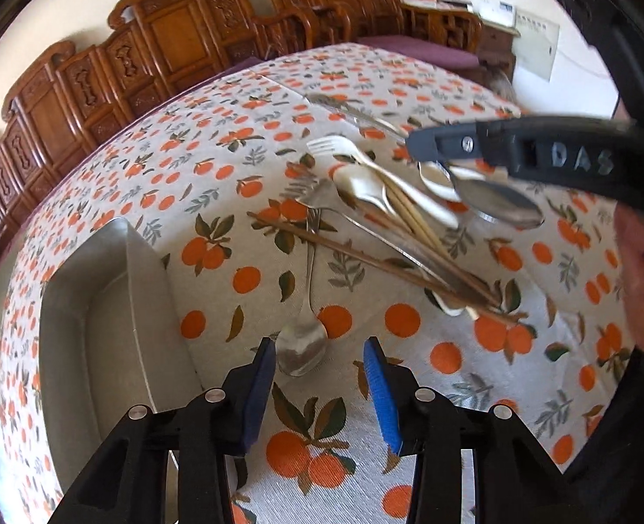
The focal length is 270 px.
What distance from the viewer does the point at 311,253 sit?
18.2 cm

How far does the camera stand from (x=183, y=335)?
6.31 inches

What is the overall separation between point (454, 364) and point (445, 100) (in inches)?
13.53

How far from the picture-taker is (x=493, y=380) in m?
0.119

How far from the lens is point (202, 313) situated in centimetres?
16.8

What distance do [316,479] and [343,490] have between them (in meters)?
0.016

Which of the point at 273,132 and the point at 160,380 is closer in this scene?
the point at 160,380

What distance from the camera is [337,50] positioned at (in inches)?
19.57

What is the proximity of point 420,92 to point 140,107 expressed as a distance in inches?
45.46

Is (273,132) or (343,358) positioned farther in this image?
(273,132)

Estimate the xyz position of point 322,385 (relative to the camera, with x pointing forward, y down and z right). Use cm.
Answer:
(13.4, 6.7, 0.0)

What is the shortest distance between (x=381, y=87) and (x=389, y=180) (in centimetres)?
23.9

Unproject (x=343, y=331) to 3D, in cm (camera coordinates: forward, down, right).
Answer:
(15.0, 4.0, 1.3)

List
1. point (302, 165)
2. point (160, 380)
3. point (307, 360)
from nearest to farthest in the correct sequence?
point (160, 380), point (307, 360), point (302, 165)

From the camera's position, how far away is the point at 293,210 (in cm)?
20.6

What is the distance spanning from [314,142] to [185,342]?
215mm

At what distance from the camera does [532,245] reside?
0.530ft

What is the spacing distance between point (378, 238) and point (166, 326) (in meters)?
0.151

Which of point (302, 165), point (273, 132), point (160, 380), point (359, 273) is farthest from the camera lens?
point (273, 132)

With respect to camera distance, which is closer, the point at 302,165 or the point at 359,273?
the point at 359,273

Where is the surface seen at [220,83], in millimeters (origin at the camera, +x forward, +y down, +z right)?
(462, -396, -220)

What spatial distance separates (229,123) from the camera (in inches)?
12.52

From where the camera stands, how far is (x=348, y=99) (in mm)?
312
